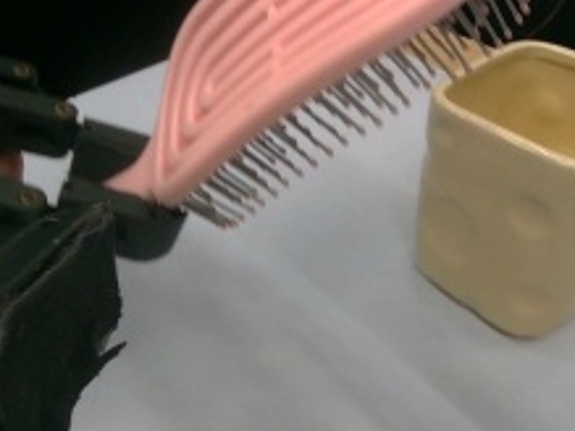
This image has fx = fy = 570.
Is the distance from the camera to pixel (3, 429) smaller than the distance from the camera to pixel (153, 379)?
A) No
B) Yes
B
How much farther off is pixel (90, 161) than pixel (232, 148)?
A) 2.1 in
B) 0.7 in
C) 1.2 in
A
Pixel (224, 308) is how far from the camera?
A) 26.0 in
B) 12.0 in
B
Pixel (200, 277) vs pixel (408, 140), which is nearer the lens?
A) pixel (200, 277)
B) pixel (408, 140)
A
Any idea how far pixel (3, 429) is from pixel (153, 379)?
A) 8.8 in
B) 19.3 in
A
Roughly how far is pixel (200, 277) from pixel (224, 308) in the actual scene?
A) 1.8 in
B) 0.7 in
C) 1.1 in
C
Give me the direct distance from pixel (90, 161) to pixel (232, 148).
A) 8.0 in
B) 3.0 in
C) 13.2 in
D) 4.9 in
B
